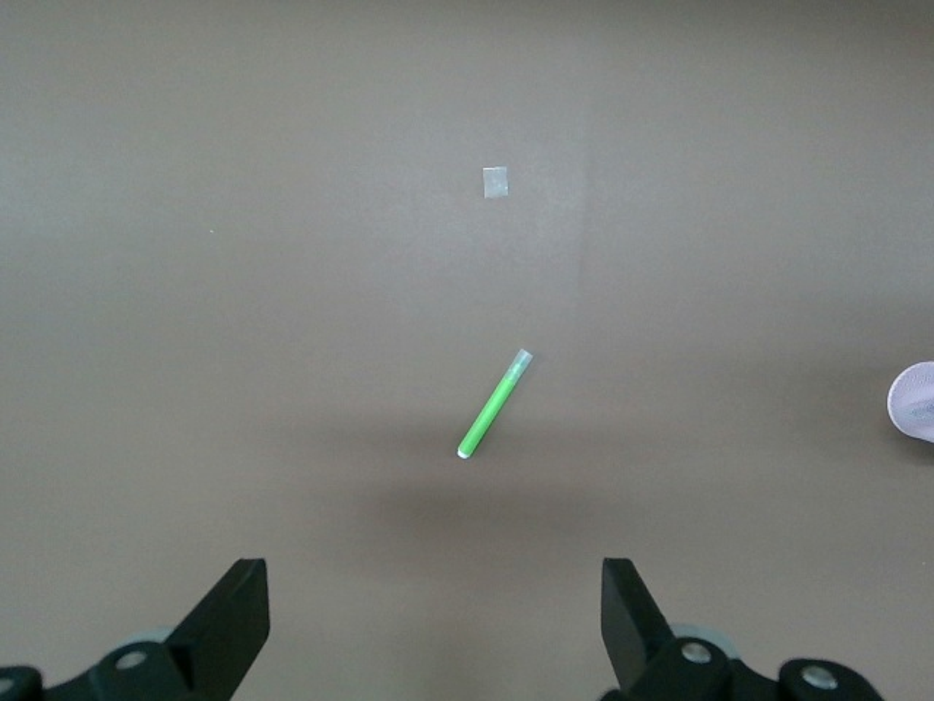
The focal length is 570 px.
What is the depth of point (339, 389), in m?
0.607
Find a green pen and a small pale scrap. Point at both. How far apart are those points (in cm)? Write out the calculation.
Green pen: pixel (523, 358), depth ≈ 59.1 cm
Small pale scrap: pixel (493, 175), depth ≈ 57.6 cm
Difference across the image ≈ 18.8 cm
Depth difference = 59.1 - 57.6 = 1.5 cm
Total distance = sqrt(difference across the image^2 + depth difference^2) = sqrt(18.8^2 + 1.5^2) = 18.9 cm
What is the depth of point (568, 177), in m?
0.573
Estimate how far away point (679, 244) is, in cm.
57.6
